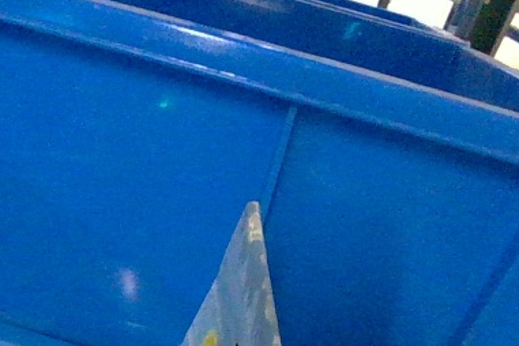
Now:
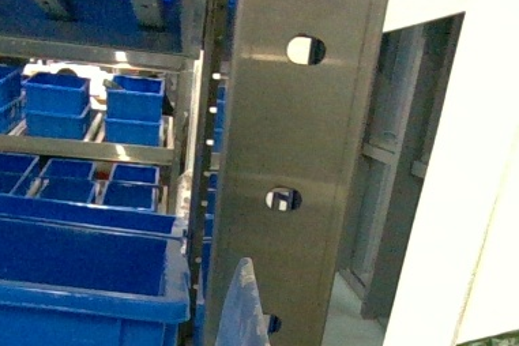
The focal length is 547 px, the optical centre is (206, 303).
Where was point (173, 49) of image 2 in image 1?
out of view
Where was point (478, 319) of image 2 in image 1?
out of view
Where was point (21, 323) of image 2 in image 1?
[357, 163]
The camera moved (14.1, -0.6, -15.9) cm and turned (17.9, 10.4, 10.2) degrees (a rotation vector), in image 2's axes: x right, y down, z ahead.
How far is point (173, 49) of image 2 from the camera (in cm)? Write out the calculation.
Same point in image 1: out of view, so can't triangulate
Depth by eye ≈ 89.1 cm
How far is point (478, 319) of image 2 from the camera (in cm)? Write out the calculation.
Same point in image 1: out of view, so can't triangulate
Depth by eye ≈ 152.2 cm
